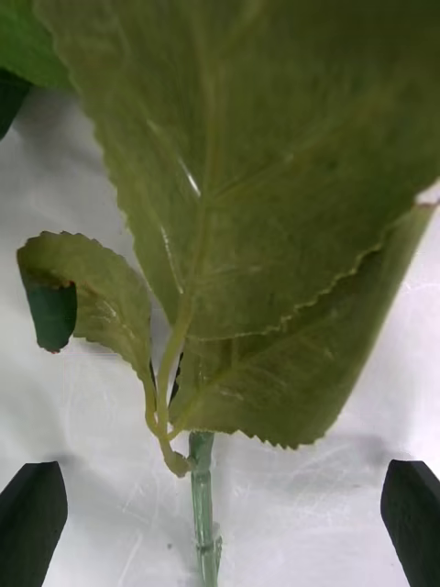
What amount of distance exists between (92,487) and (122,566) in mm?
36

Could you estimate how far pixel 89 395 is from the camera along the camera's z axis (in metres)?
0.095

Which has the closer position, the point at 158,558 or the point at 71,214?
the point at 71,214

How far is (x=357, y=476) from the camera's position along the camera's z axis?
0.340 ft

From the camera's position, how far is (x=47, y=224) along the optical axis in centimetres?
7.9

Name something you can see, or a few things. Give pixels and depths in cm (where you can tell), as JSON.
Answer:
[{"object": "broad leaf", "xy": [266, 182]}, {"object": "thin stem", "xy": [203, 514], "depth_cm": 11.0}]

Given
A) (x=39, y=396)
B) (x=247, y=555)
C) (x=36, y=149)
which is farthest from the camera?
(x=247, y=555)

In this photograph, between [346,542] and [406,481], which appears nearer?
[406,481]

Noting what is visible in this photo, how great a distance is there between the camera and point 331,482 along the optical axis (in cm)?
10.5

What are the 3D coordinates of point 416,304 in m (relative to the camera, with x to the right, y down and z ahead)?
(0.047, 0.002, 0.084)

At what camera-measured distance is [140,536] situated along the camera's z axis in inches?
4.51

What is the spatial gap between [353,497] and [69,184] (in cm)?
11.5

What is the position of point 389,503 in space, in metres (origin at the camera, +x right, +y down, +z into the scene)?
(0.044, 0.053, 0.091)

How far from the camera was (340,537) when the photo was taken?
0.370 feet

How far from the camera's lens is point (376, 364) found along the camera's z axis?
9.0 centimetres

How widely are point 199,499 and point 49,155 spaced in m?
0.101

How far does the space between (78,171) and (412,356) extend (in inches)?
3.52

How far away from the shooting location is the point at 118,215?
79 mm
